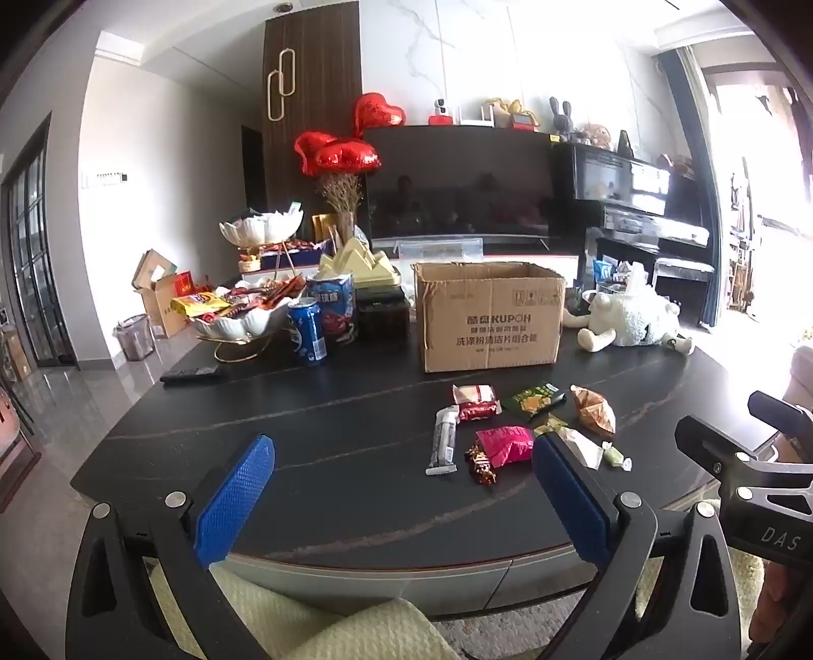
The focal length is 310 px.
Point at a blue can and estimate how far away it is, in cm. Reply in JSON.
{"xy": [306, 319], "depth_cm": 51.6}
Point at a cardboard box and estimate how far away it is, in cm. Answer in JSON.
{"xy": [481, 315], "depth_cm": 46.2}
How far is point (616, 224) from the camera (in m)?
1.374
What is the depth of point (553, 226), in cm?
179.3
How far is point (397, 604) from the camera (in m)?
0.244
